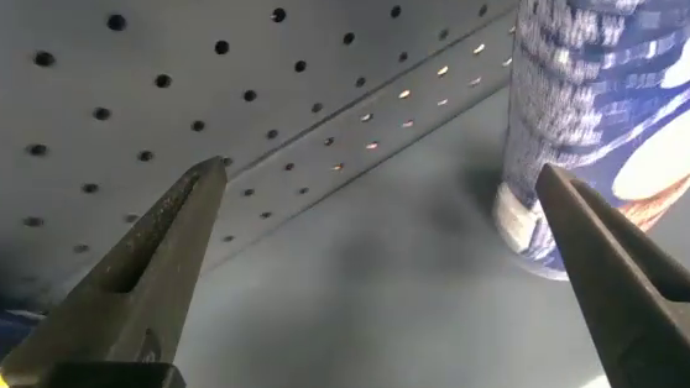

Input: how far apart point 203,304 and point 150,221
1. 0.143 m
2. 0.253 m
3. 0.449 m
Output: 1. 0.143 m
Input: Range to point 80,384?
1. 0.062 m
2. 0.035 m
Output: 1. 0.062 m
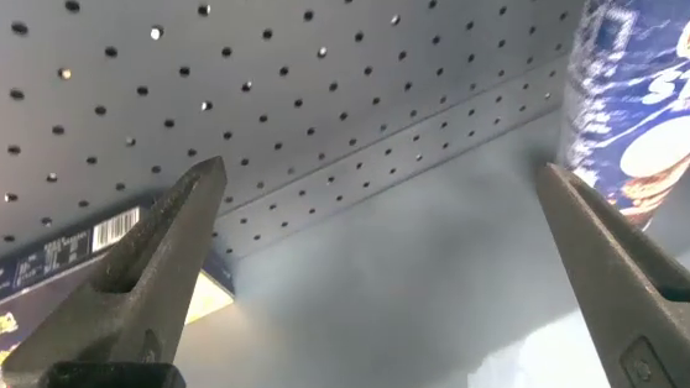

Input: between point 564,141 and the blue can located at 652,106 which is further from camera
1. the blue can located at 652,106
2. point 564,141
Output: 2. point 564,141
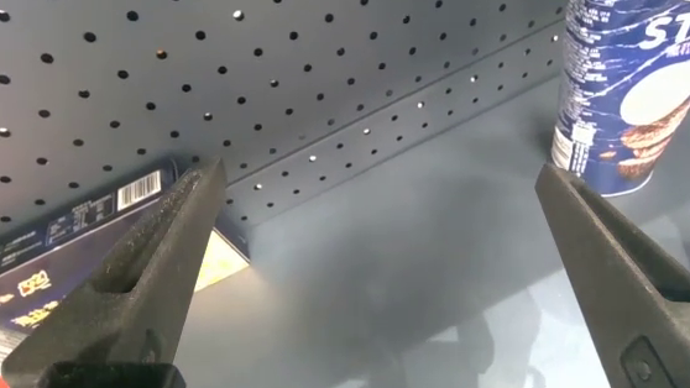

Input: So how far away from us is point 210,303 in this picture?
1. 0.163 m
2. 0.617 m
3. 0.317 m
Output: 3. 0.317 m
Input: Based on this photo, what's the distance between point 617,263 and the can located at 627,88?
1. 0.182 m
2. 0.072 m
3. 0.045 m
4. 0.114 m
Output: 1. 0.182 m
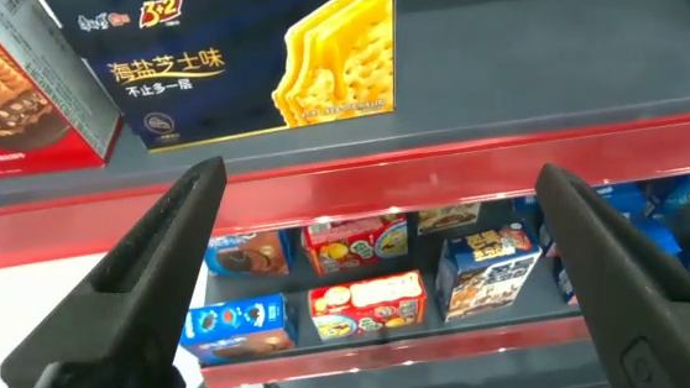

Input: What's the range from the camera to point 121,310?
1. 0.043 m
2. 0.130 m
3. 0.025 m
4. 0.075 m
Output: 4. 0.075 m
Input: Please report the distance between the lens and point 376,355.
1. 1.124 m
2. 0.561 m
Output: 2. 0.561 m
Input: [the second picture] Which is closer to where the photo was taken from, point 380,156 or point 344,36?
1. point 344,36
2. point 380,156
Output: 1. point 344,36
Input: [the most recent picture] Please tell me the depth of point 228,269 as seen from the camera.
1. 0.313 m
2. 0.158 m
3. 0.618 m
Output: 3. 0.618 m
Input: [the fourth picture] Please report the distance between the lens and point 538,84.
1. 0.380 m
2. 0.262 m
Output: 2. 0.262 m
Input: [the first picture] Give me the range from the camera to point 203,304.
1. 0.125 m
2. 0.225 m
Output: 2. 0.225 m
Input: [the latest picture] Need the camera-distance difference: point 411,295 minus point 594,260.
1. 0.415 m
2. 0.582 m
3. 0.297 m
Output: 1. 0.415 m
